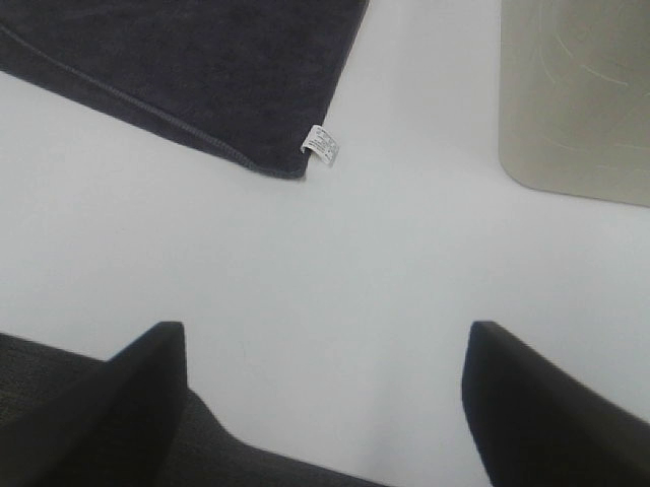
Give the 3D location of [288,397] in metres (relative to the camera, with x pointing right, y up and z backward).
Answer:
(-0.024, -0.113, -0.336)

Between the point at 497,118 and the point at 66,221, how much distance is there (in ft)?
1.177

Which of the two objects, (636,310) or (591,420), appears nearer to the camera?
(591,420)

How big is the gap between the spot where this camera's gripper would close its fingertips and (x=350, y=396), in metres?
0.232

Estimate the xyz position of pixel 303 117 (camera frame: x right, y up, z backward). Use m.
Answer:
(-0.019, 0.092, -0.429)

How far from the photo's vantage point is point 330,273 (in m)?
0.374

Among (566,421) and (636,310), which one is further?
(636,310)

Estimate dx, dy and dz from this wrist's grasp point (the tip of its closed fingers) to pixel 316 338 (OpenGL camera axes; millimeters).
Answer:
(-6, -47, -233)

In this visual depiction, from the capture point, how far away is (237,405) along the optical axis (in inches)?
13.18

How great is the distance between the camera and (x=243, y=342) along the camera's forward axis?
0.353m

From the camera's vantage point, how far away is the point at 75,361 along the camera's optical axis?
13.67 inches

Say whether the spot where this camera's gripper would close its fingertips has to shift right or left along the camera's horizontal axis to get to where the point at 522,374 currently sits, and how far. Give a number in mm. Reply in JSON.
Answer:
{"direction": "right", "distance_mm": 35}

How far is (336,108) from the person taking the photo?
0.439 metres

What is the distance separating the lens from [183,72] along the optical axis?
44.6 cm

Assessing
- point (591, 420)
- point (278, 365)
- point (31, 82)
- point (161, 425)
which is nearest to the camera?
point (591, 420)

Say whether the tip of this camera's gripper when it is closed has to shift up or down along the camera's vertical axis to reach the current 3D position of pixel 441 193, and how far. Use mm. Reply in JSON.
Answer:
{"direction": "up", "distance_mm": 57}

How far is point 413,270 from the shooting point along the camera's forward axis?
0.376 metres

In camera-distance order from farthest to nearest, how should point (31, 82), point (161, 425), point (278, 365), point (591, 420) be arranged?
point (31, 82)
point (278, 365)
point (161, 425)
point (591, 420)

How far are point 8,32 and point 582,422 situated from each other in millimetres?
543

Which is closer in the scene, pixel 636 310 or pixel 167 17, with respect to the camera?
pixel 636 310

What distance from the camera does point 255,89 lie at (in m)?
0.439

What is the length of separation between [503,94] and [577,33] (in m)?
0.150

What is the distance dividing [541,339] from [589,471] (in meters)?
0.310

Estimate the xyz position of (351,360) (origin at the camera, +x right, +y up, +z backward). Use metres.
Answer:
(0.018, -0.092, -0.347)

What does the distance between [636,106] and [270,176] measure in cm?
25.2

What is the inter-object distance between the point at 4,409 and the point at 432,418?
277 mm

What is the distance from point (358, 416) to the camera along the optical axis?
0.331 m
